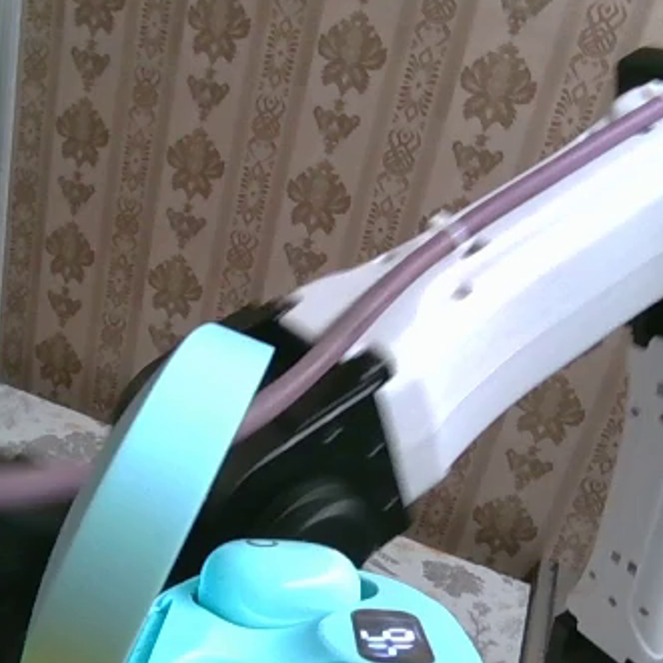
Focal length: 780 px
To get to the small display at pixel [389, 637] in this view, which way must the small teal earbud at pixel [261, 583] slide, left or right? right
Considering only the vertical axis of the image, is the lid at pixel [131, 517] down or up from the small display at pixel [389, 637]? up
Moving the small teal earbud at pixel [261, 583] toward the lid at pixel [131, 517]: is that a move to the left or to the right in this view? left
